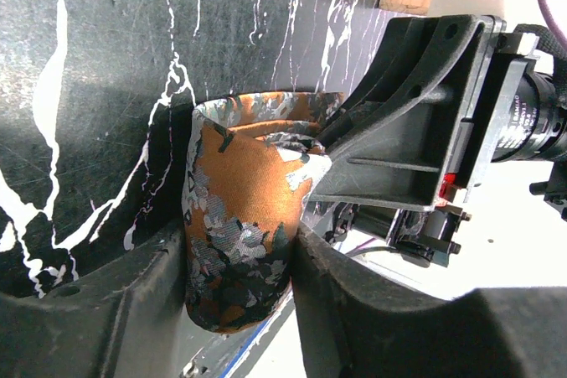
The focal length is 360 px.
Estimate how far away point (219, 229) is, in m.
0.111
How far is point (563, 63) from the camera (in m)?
0.209
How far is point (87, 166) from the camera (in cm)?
10.4
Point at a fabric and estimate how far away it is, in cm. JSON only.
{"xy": [259, 163], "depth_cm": 10.2}
